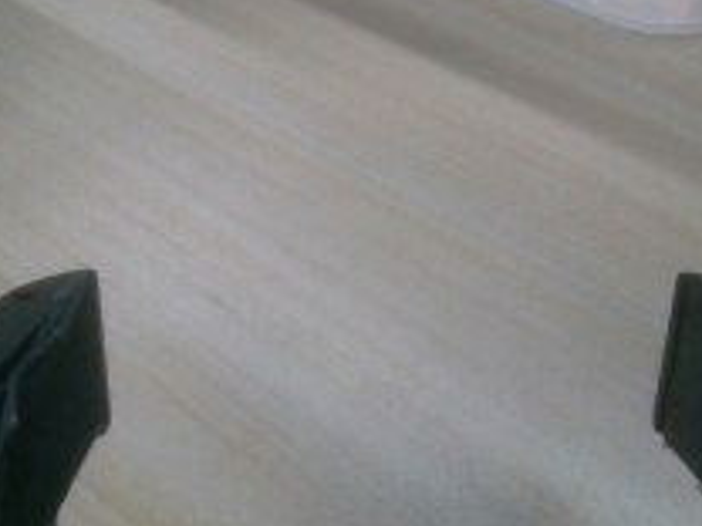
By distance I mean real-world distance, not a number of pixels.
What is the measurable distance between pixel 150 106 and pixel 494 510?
123mm

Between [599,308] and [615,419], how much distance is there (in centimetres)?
2.3

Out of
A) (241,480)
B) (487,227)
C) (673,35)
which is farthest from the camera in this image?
(673,35)

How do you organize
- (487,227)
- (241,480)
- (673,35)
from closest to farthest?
(241,480)
(487,227)
(673,35)

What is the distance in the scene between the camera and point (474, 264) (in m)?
0.158

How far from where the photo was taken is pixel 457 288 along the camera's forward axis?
0.511 feet

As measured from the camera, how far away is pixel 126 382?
145 millimetres

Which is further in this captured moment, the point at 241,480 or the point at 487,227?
the point at 487,227

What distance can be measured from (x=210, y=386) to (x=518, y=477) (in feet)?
0.199

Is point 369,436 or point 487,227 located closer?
point 369,436

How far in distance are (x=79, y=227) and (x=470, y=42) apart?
4.27 inches

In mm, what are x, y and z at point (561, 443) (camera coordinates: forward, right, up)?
(140, 39, -34)

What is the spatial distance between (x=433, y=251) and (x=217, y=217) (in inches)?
1.92

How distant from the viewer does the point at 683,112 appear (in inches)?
7.06

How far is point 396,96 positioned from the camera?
7.18 inches

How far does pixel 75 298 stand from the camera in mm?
85

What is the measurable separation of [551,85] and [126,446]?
0.426ft

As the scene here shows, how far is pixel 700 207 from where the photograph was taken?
0.166 metres

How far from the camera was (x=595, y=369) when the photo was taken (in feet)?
0.482

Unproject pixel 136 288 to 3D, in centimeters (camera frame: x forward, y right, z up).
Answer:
(15.6, -4.6, -0.5)

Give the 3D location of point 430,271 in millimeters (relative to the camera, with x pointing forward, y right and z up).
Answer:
(158, 17, -2)

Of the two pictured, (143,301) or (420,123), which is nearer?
(143,301)

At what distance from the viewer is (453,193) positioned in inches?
6.61
